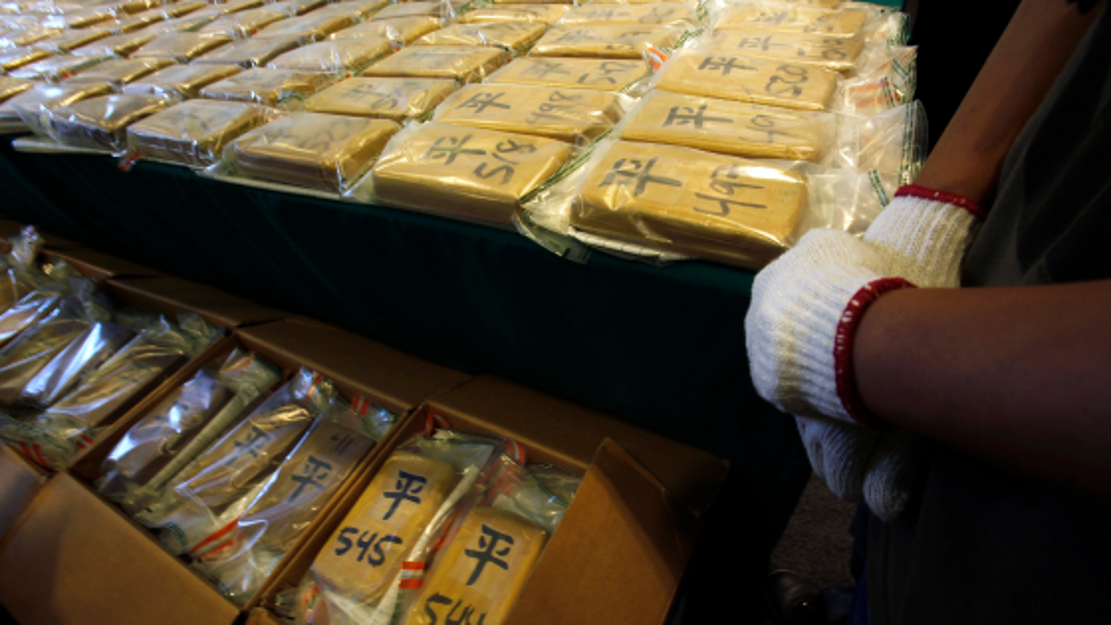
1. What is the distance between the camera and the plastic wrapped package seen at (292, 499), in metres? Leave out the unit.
0.545
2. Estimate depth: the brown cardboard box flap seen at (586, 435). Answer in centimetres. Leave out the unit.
55.6
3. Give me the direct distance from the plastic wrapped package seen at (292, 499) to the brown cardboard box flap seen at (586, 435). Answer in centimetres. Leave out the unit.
28.1
